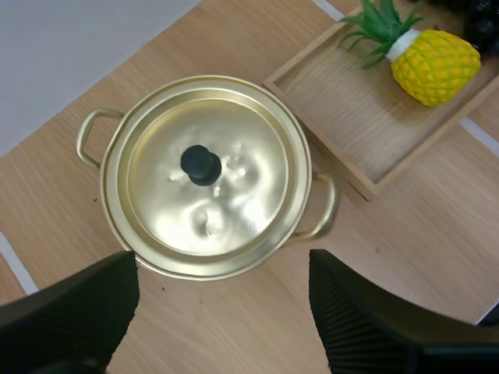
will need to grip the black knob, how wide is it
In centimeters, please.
The black knob is approximately 3.4 centimetres in width.

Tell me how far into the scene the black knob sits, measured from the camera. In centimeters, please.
The camera is separated from the black knob by 21.6 centimetres.

